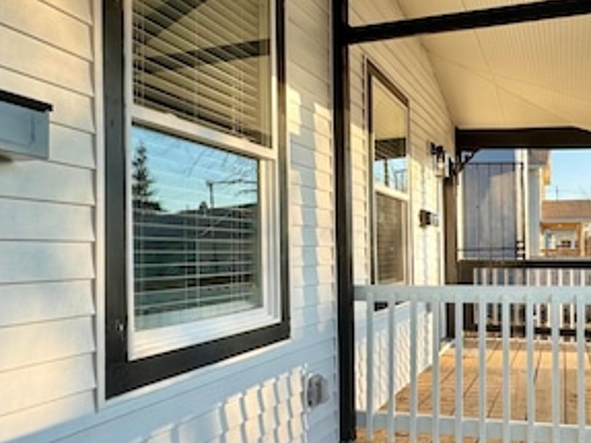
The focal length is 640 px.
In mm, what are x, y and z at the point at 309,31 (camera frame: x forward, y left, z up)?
(3450, -97, 1000)

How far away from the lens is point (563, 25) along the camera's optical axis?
4.19 m

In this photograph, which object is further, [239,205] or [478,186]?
[478,186]

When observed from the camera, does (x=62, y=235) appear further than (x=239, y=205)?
No

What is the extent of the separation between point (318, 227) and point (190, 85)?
1.20 metres

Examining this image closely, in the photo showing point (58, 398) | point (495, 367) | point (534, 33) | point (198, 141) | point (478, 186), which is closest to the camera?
point (58, 398)

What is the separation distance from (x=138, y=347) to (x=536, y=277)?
21.3 feet

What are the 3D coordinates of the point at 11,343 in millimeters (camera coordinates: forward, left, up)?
(1721, 683, -304)

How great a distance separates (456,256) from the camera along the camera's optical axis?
7.54 metres

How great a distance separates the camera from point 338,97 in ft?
12.1

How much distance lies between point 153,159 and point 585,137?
6473mm

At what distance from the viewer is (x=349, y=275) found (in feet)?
11.9

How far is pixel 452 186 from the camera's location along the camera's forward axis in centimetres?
754

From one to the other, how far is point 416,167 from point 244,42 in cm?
338

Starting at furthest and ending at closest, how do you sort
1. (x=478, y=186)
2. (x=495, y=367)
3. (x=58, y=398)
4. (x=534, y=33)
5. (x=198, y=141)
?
1. (x=478, y=186)
2. (x=495, y=367)
3. (x=534, y=33)
4. (x=198, y=141)
5. (x=58, y=398)

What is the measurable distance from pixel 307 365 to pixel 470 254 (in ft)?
23.7

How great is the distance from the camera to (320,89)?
354 centimetres

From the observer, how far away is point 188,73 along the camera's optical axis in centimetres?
253

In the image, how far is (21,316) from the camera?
5.75 ft

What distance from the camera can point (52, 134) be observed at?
1862 millimetres

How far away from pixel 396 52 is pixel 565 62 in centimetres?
137

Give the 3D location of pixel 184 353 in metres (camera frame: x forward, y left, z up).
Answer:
(2.32, 0.37, -0.46)

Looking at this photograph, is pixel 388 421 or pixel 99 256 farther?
pixel 388 421
